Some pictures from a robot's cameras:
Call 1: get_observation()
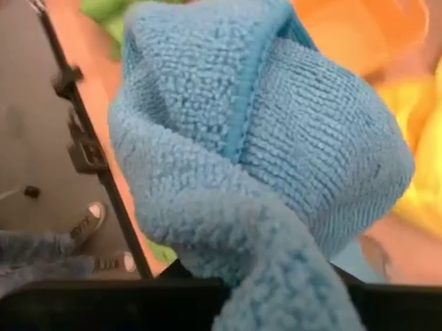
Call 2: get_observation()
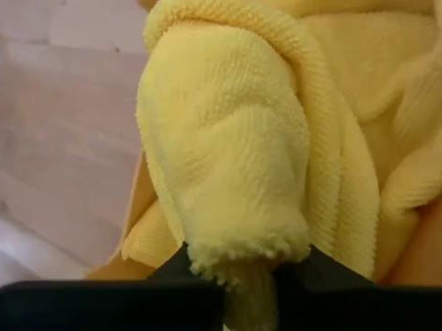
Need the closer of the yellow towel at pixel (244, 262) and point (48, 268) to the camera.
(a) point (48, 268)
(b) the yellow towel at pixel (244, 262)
b
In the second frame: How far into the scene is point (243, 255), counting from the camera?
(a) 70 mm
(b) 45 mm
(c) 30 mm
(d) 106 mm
a
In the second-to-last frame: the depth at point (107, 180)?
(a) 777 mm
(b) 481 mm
b
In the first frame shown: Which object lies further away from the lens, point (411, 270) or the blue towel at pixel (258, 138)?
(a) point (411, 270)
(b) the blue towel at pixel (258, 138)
a
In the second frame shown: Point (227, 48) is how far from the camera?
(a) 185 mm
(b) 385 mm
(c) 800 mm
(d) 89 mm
d
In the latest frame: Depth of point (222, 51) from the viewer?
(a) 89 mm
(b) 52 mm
a
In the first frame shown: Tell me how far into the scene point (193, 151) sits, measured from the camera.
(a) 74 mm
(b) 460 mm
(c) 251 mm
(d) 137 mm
a
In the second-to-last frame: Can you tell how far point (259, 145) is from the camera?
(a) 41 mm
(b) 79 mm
b
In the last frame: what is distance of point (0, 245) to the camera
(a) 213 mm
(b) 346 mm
b
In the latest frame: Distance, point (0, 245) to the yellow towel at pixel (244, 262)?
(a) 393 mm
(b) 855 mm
a
